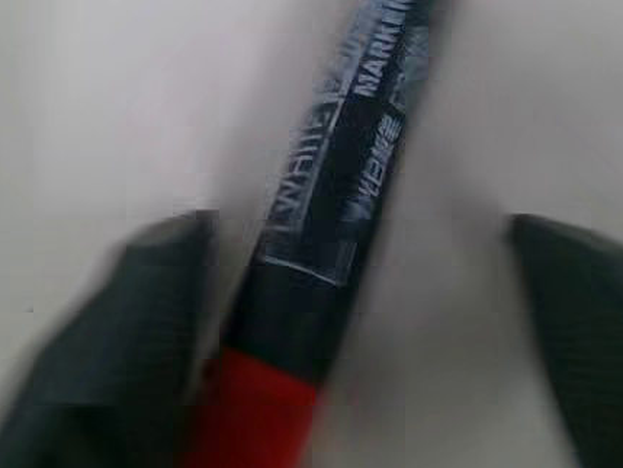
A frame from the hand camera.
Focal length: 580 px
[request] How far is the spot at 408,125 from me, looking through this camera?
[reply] The camera is 101 mm from the spot at 408,125.
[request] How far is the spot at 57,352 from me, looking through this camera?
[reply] The camera is 66 mm from the spot at 57,352.
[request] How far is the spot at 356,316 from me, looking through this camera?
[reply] The camera is 96 mm from the spot at 356,316.
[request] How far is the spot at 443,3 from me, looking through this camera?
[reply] The camera is 105 mm from the spot at 443,3.
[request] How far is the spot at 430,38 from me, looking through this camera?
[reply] The camera is 103 mm from the spot at 430,38.
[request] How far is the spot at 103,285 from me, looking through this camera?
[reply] The camera is 76 mm from the spot at 103,285.
